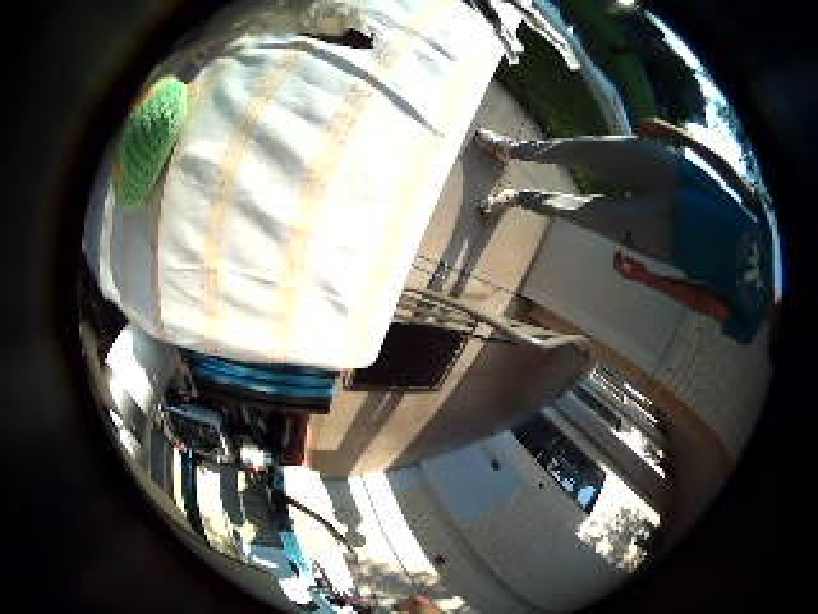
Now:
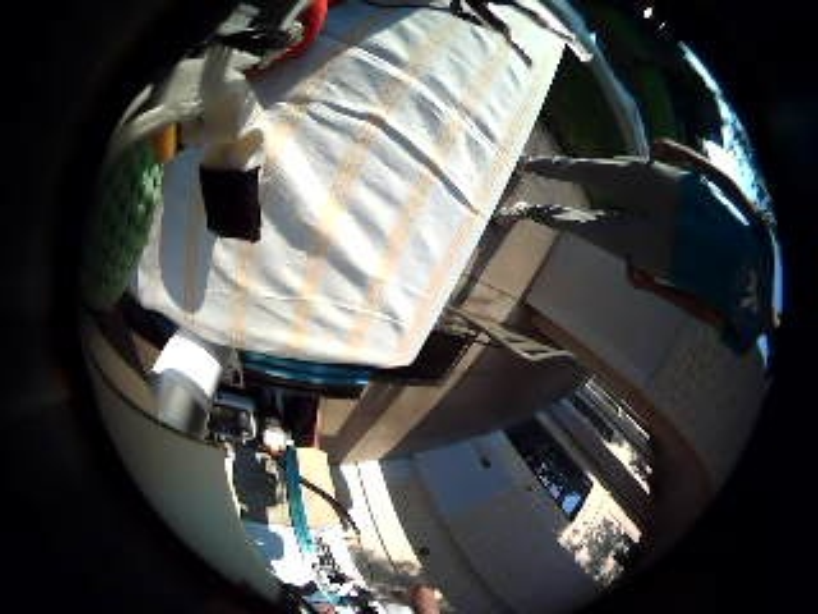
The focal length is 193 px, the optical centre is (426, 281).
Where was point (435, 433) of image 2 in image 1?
[441, 439]
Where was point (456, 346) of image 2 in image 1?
[452, 347]
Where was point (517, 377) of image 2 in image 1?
[518, 374]
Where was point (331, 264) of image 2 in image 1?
[235, 214]
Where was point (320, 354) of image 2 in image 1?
[239, 348]
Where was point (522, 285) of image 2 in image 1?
[517, 277]
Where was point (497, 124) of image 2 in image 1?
[455, 45]
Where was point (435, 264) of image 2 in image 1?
[385, 208]
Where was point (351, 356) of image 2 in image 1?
[280, 351]
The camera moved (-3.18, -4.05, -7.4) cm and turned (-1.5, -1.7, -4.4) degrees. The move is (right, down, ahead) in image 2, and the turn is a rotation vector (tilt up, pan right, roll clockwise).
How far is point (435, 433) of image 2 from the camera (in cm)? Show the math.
Same point in image 1: (441, 439)
Lens distortion: too large to triangulate
Estimated depth ≈ 222.3 cm
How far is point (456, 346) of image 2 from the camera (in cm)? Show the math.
Same point in image 1: (452, 347)
Lens distortion: small
With the camera's turn undone = (452, 347) rotated by (1.5, 1.7, 4.4) degrees = (453, 344)
Disparity in x = 453 - 456 = -3 px, too small to triangulate
Estimated depth ≈ 76.3 cm
